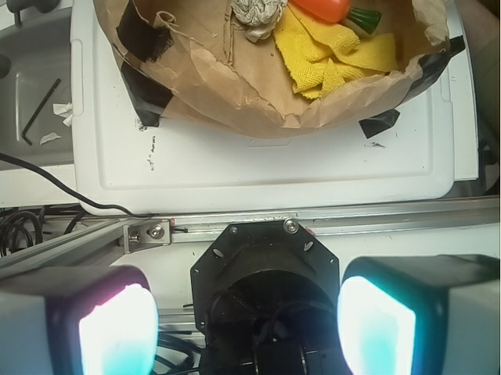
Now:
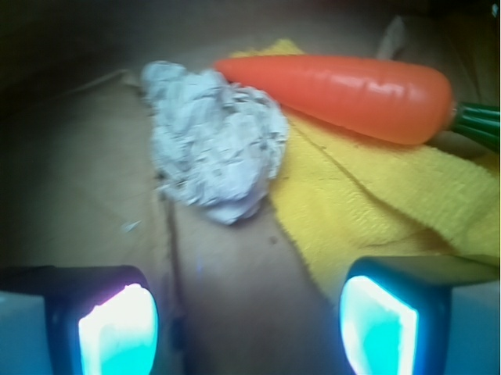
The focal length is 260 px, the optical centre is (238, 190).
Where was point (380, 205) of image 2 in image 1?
[316, 44]
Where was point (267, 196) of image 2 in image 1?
[273, 32]
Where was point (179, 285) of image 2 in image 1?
[230, 63]
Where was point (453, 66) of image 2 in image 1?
out of view
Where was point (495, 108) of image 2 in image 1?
[365, 11]
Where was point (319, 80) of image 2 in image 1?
out of view
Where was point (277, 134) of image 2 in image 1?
[282, 3]
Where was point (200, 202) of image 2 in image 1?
[250, 22]
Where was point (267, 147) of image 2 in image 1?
[278, 6]
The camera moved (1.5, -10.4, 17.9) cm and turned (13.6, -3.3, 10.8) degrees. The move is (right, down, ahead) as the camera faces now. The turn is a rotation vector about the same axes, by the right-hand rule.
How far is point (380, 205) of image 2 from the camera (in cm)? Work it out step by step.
In image 1: (316, 44)
Lens distortion: too large to triangulate
Estimated depth ≈ 10.0 cm
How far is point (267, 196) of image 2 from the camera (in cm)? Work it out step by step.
In image 1: (273, 32)
Lens distortion: too large to triangulate
Estimated depth ≈ 11.4 cm
